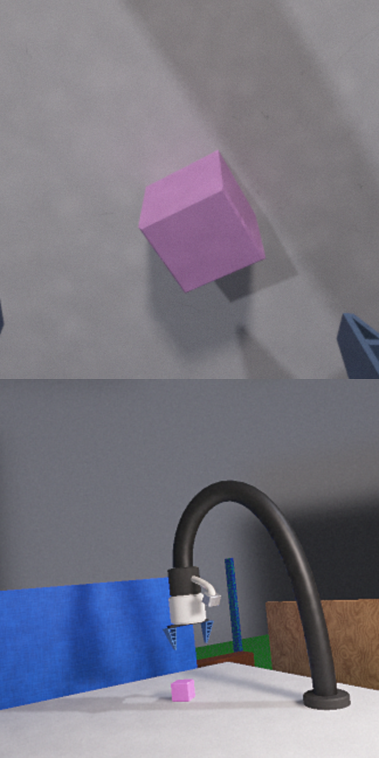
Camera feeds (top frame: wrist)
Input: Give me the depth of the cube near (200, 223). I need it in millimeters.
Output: The range from the camera to the cube near (200, 223) is 202 mm.
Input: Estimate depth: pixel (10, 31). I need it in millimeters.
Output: Looking through the camera, pixel (10, 31) is about 206 mm away.
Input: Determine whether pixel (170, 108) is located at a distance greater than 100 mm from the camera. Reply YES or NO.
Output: YES.
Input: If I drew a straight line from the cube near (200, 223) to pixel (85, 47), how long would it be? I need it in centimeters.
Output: The distance of the cube near (200, 223) from pixel (85, 47) is about 9.3 cm.
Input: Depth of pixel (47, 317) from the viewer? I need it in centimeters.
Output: In camera coordinates, pixel (47, 317) has a depth of 28.0 cm.
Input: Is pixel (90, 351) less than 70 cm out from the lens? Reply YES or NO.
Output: YES.
